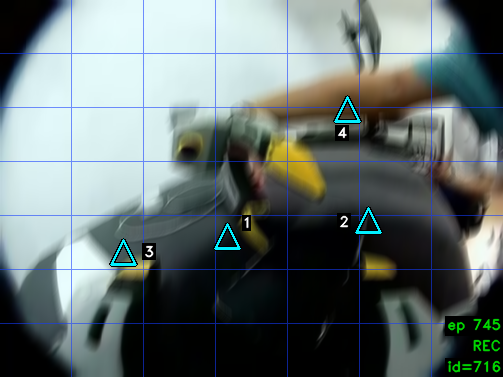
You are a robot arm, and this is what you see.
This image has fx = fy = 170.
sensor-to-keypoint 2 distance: 147 mm
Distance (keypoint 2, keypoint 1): 161 mm
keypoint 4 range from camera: 183 mm
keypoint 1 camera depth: 185 mm
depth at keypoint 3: 176 mm
